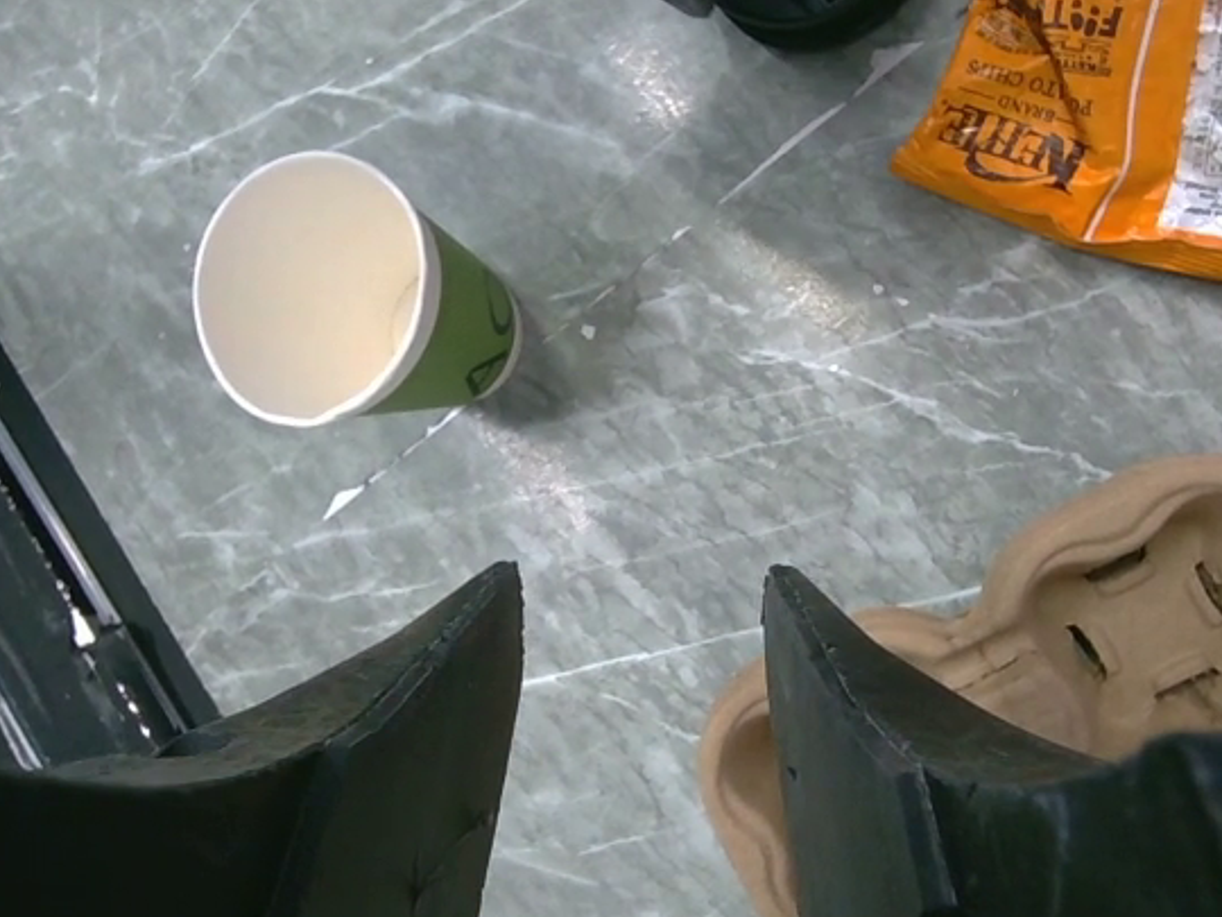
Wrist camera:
(1) How far is it from the white-and-green cup located at (342, 309) over to the orange snack bag located at (1157, 100)? A rough figure will do. Tell me briefly.
Solution: Estimated: 303 mm.
(2) Where along the depth axis is the brown pulp cup carrier, counting from the camera? A rough figure will do. Tell me briefly.
Solution: Estimated at 301 mm.
(3) Width across the white-and-green cup, please. A rough figure will do. Tell me briefly.
Solution: Approximately 98 mm.
